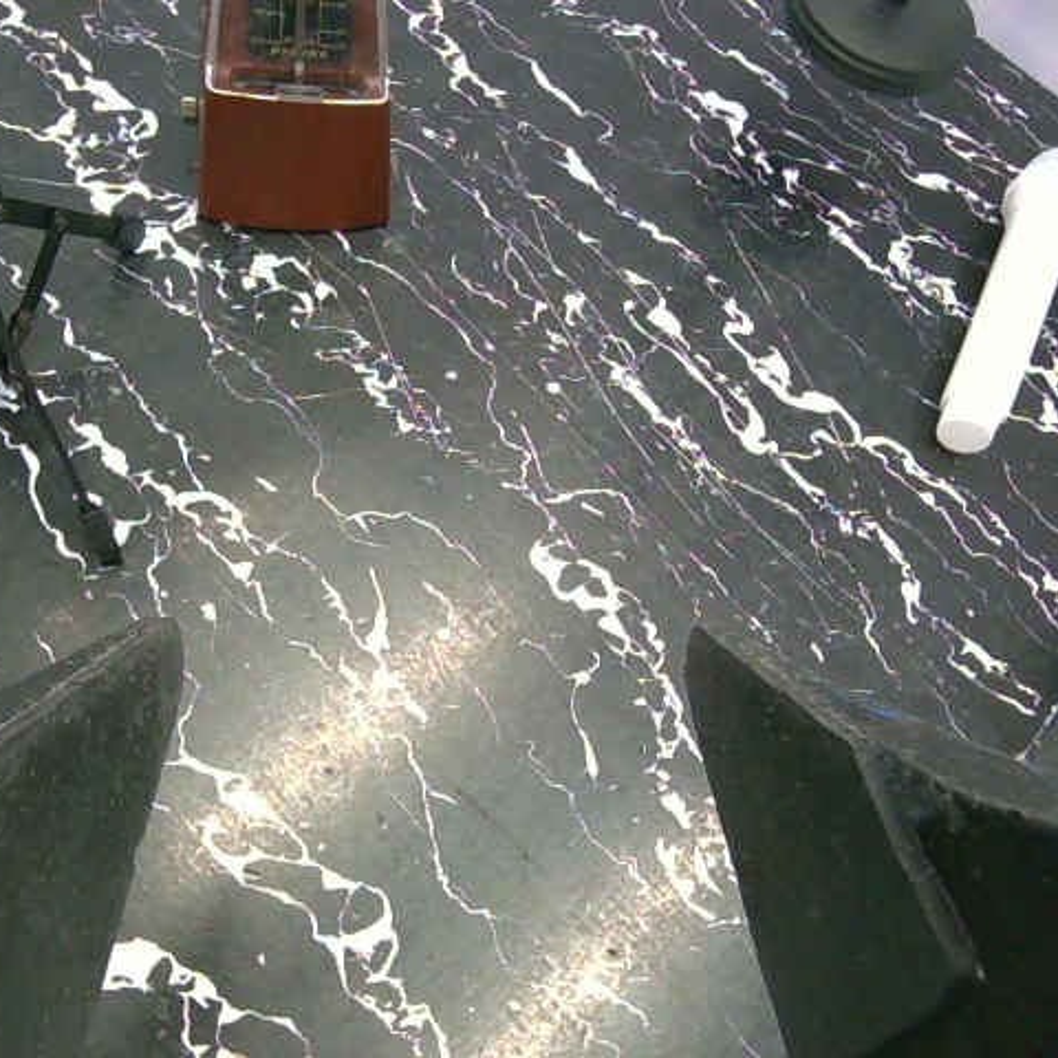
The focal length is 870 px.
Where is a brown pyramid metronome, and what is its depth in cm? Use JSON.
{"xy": [296, 111], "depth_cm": 37.1}
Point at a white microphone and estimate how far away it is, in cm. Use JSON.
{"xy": [1017, 298], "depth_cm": 45.5}
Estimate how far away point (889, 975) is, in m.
0.084
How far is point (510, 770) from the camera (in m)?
0.323
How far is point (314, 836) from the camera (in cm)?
29.9
